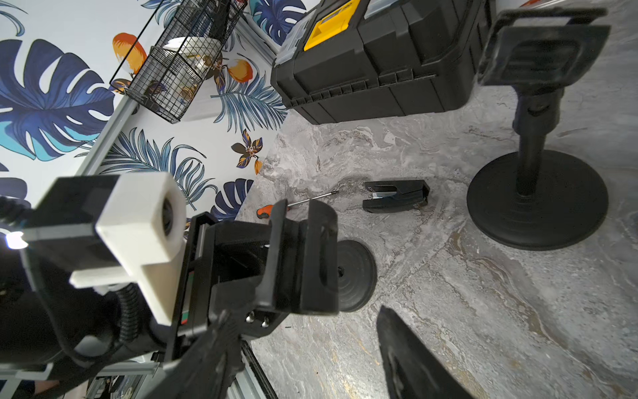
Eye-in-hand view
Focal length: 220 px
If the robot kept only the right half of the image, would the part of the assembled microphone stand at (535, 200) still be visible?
Yes.
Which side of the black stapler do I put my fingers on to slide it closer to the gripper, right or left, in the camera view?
Right.
